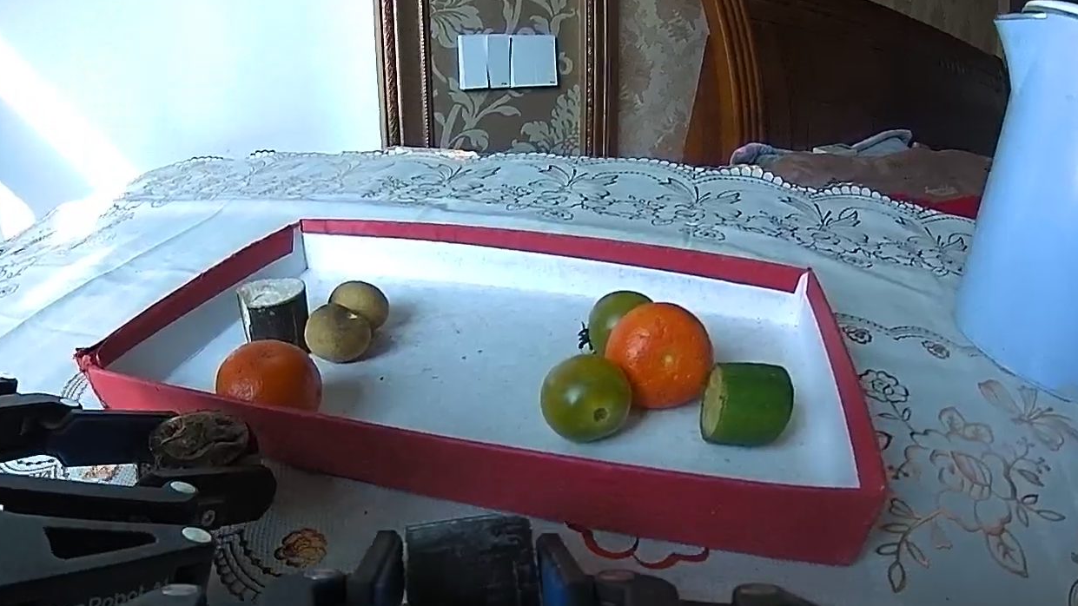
Would a ruler show the green fruit at (585, 392) as wider than 3 inches? True or false?
=> false
How far does the green slice at (745, 408) sit from the green fruit at (585, 392), in inches? Leave out the unit.
=> 2.4
Compare the green slice at (745, 408) with the tray at (436, 412): which one is closer to the camera?
=> green slice
